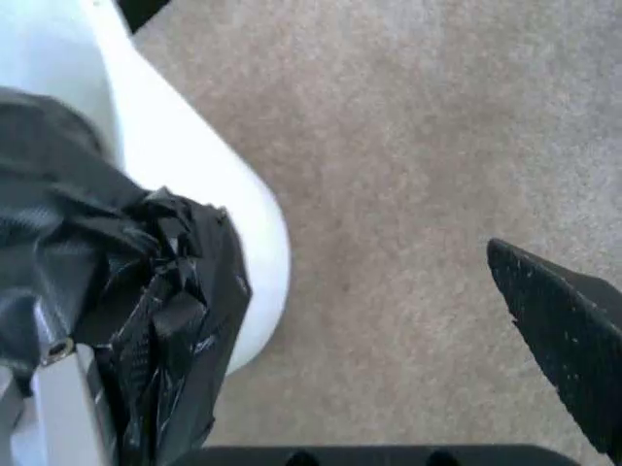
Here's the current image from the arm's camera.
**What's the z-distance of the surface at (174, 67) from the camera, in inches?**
19.4 inches.

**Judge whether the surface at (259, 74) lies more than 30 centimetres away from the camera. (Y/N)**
Y.

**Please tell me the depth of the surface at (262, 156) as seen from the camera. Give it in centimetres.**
42.8 centimetres.

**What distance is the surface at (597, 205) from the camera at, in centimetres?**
30.5 centimetres.

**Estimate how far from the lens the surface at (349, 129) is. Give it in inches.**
15.5 inches.

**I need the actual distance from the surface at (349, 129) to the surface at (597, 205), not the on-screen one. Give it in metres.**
0.259 metres.

